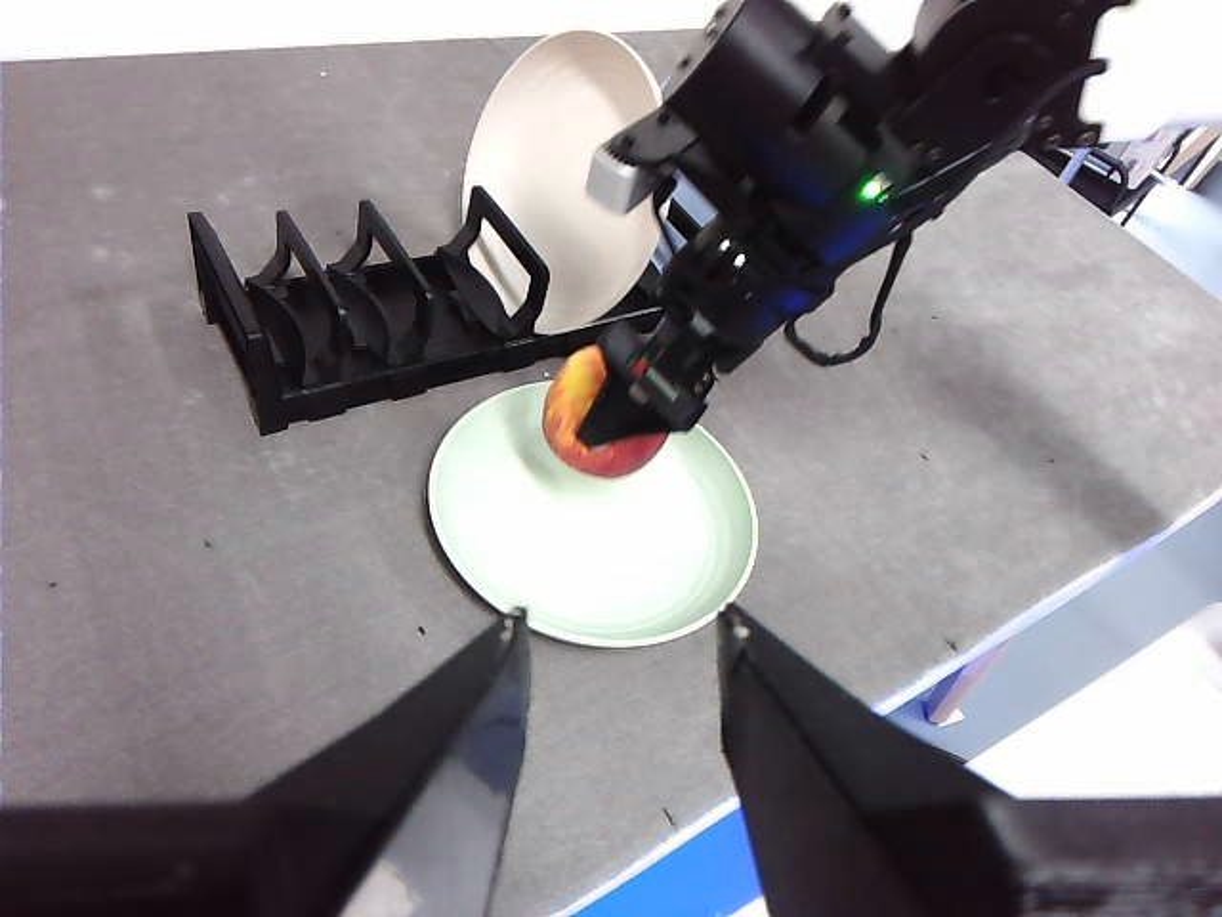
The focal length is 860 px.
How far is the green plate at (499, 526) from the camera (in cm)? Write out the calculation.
Real size: about 19.8 cm
Edge pixels: (430, 471), (749, 572)
Size in pixels = sqrt((749 - 430)^2 + (572 - 471)^2) = 335 px
Depth = focal length * real size / size in pixels = 860 * 19.8 / 335 = 50.8 cm
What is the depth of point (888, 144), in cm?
33.7
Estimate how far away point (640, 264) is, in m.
0.543
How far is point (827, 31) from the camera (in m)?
0.330
